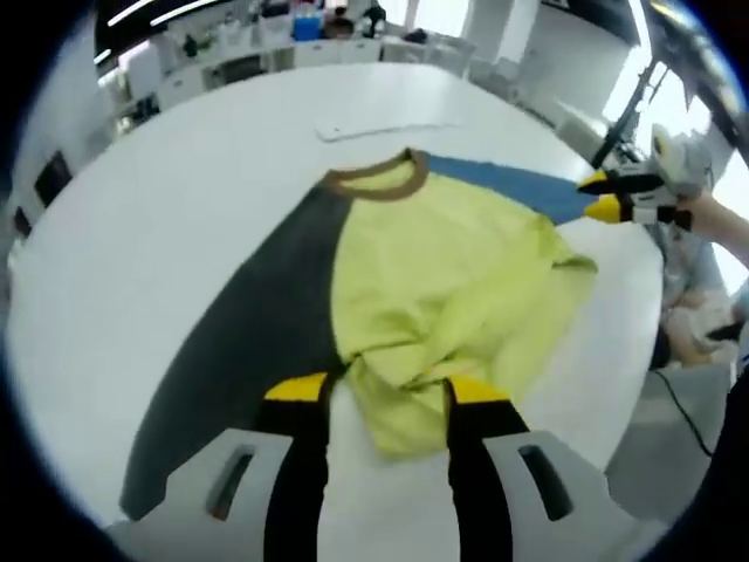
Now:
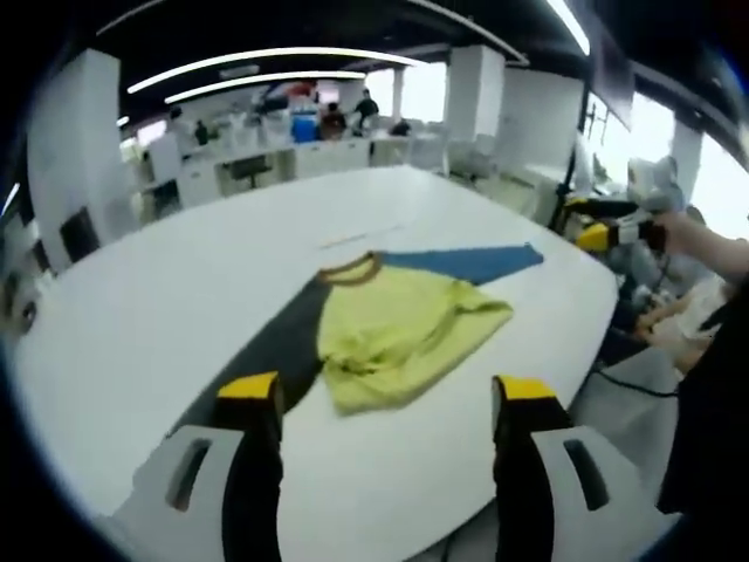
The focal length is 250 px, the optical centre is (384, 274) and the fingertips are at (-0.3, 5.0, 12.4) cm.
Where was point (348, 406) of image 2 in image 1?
[389, 447]
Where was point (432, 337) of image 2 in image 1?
[520, 309]
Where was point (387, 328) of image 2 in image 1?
[448, 283]
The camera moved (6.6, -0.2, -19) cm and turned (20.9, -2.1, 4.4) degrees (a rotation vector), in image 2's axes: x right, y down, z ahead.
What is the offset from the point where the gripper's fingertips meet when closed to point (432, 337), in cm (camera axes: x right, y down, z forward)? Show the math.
Match in image 1: (520, 309)
Lens distortion: too large to triangulate
Estimated depth ≈ 35.2 cm
Right of the camera ≈ 7.0 cm
Down from the camera ≈ 9.2 cm
Offset = (right, down, depth) - fingertips = (7.0, 9.2, 35.2) - (-0.3, 5.0, 12.4) = (7.3, 4.2, 22.8) cm
Is that point where the fingertips would close? no
